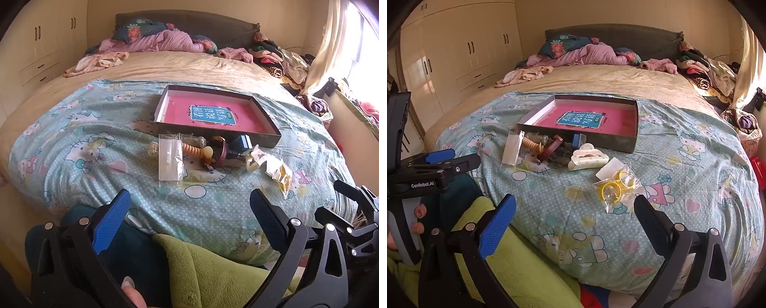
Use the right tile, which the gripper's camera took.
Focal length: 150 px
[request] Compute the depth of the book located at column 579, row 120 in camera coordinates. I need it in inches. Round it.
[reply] 16 in
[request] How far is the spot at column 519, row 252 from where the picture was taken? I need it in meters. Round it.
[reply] 0.19 m
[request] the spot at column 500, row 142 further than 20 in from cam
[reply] no
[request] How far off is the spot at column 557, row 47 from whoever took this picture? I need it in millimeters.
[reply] 1214 mm
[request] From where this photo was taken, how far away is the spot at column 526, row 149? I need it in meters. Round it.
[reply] 0.34 m
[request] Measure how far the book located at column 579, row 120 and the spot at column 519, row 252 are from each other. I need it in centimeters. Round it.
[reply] 35 cm
